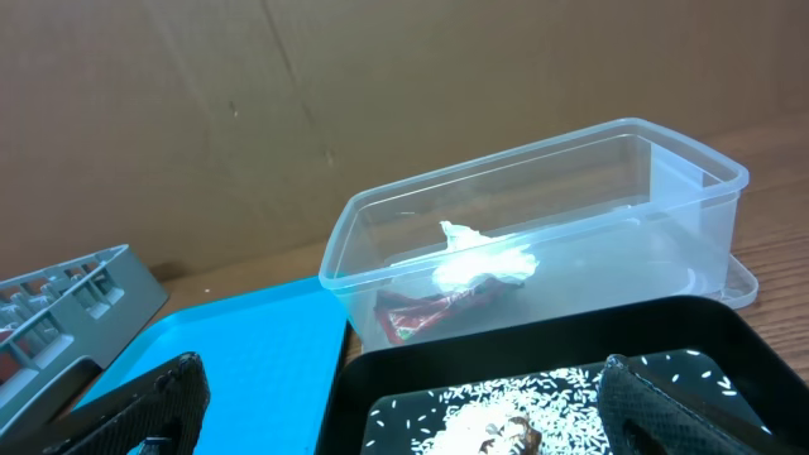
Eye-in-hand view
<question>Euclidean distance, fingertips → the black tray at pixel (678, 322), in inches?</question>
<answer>10.4</answer>
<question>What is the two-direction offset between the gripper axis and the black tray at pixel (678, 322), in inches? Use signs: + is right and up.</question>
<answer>7.4, -4.1</answer>
